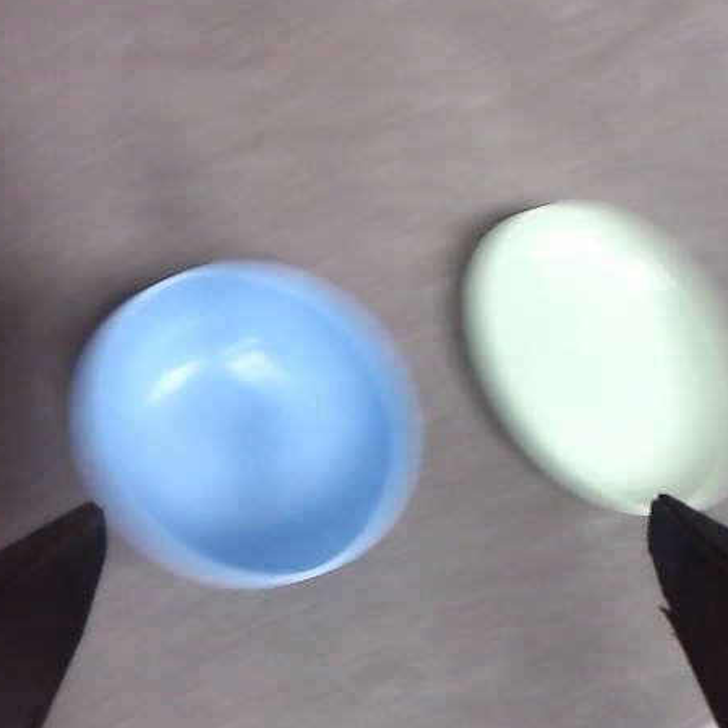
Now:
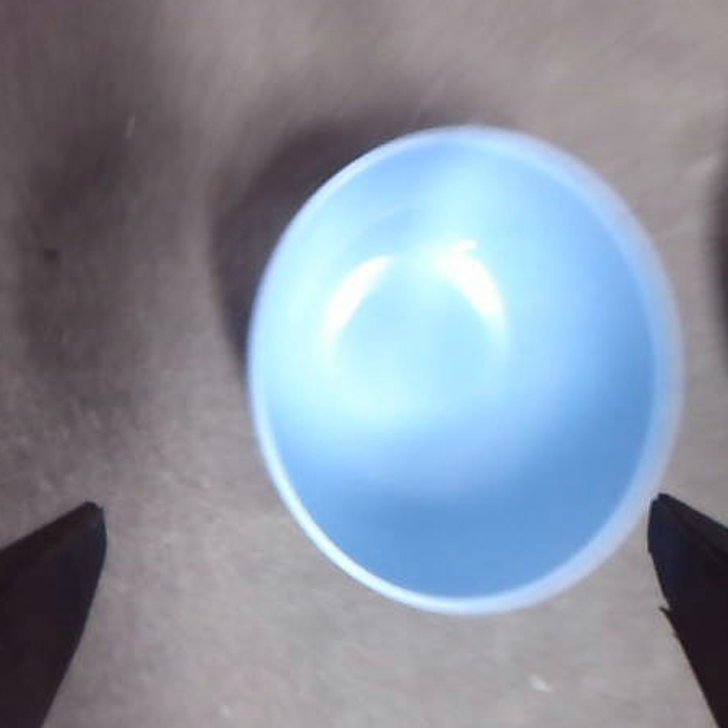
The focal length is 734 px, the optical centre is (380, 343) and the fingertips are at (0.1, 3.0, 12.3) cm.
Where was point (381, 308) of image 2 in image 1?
[193, 398]
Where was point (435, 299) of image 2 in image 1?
[234, 389]
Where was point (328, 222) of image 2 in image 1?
[136, 338]
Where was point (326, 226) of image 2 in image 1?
[135, 341]
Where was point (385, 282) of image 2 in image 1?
[193, 380]
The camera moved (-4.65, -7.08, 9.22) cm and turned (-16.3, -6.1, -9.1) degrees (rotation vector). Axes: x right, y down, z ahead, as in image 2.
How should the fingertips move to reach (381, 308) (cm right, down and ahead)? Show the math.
In image 1: (193, 398)
Lens distortion: small
Corrected for the turn = (193, 398) rotated by (16.3, 6.1, 9.1) degrees = (281, 164)
Disparity in y = 164 - 308 = -144 px
Pixels from centre = 164 - 343 = -179 px
Depth = (focal length · move down - pixels from centre · move ahead) / disparity = (734 · (-7.08) - (-179) · 9.22) / (-144) = (-5196.72 - (-1650.38)) / (-144) = -3546.34 / (-144) = 24.6 cm
Right of the camera = (x - centre x) · depth / focal length = (381 - 380) · 24.6 / 734 = 0.0 cm
Down from the camera = (y - centre y) · depth / focal length = (308 - 343) · 24.6 / 734 = -1.2 cm
Offset = (right, down, depth) - fingertips = (0.0, -1.2, 24.6) - (0.1, 3.0, 12.3) = (-0.1, -4.2, 12.3) cm
Is that point where the fingertips would close? no
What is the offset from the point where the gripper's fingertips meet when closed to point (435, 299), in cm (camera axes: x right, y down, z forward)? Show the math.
In image 1: (234, 389)
Lens distortion: small
Corrected for the turn = (234, 389) rotated by (16.3, 6.1, 9.1) degrees = (323, 161)
Disparity in y = 161 - 299 = -138 px
Pixels from centre = 161 - 343 = -182 px
Depth = (focal length · move down - pixels from centre · move ahead) / disparity = (734 · (-7.08) - (-182) · 9.22) / (-138) = (-5196.72 - (-1678.04)) / (-138) = -3518.68 / (-138) = 25.5 cm
Right of the camera = (x - centre x) · depth / focal length = (435 - 380) · 25.5 / 734 = 1.9 cm
Down from the camera = (y - centre y) · depth / focal length = (299 - 343) · 25.5 / 734 = -1.5 cm
Offset = (right, down, depth) - fingertips = (1.9, -1.5, 25.5) - (0.1, 3.0, 12.3) = (1.8, -4.5, 13.2) cm
Is that point where the fingertips would close? no
